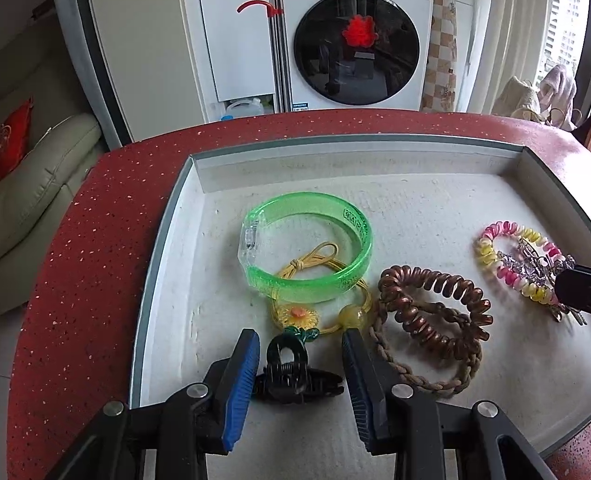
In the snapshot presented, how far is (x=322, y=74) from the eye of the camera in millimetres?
973

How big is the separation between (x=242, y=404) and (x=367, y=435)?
0.135ft

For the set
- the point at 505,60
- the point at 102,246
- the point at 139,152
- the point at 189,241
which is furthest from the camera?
the point at 505,60

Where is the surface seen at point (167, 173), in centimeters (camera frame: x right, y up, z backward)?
(-12.0, 6.4, -24.7)

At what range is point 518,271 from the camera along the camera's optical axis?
0.438ft

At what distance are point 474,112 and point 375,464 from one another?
1323 millimetres

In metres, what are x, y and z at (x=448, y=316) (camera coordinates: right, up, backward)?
(0.076, -0.036, -0.123)

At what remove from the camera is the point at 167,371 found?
0.366 ft

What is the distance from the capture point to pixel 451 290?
0.12 m

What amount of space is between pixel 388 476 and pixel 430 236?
0.14m

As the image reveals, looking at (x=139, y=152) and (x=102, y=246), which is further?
(x=139, y=152)

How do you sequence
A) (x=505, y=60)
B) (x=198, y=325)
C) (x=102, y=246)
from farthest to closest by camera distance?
(x=505, y=60) → (x=102, y=246) → (x=198, y=325)

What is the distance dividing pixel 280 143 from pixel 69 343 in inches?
7.85

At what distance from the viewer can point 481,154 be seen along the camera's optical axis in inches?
7.93

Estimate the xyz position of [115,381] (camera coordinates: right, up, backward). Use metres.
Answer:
(-0.101, -0.076, -0.121)

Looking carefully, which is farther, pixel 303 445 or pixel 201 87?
pixel 201 87

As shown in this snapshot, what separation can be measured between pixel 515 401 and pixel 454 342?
0.171ft

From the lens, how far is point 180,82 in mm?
685

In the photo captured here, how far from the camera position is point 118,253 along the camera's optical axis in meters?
0.18

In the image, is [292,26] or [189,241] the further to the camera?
[292,26]

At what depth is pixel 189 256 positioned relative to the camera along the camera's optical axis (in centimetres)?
16.6

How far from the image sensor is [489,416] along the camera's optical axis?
56 millimetres

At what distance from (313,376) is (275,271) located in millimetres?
65
